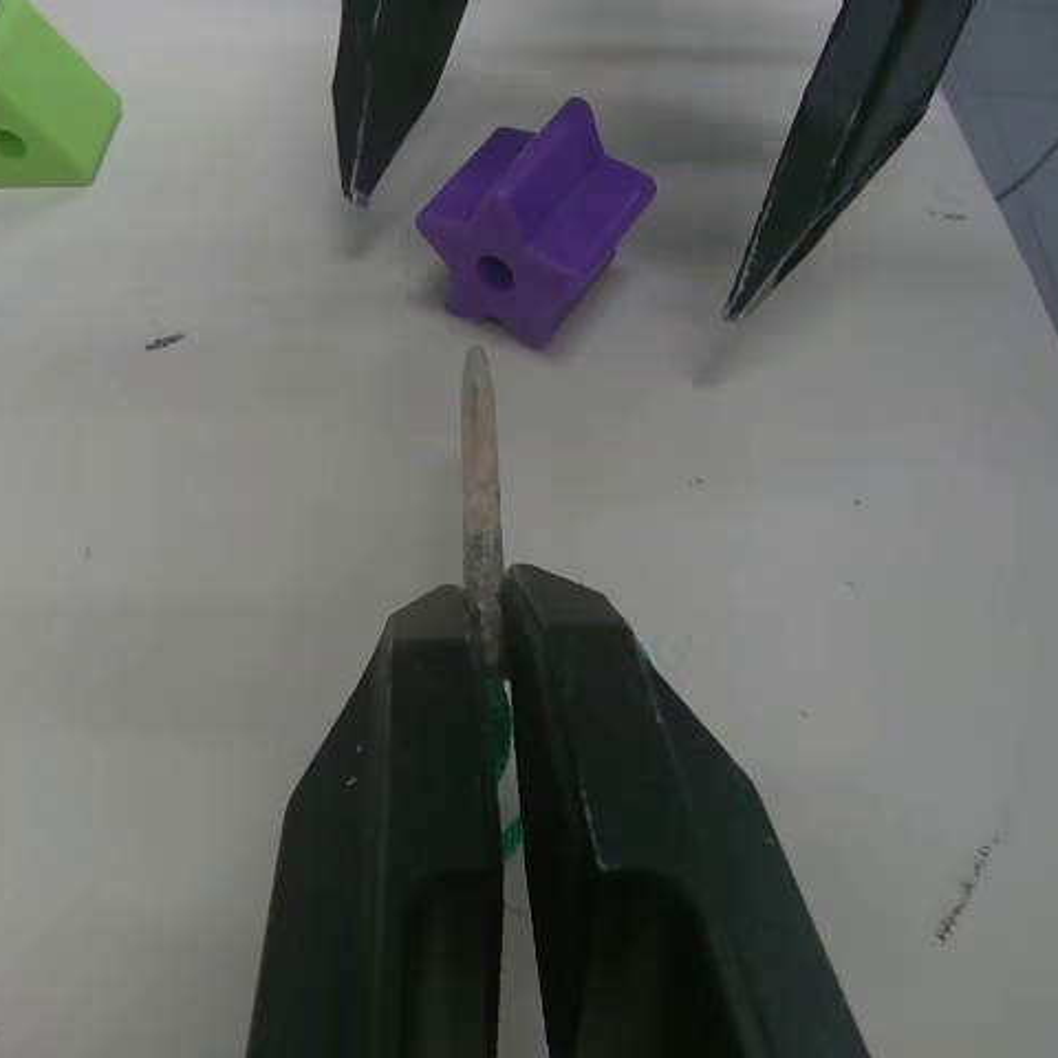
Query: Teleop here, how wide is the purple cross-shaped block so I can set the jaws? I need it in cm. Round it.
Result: Approx. 4 centimeters.
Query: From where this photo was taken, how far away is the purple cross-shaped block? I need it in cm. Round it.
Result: Approx. 14 centimeters.
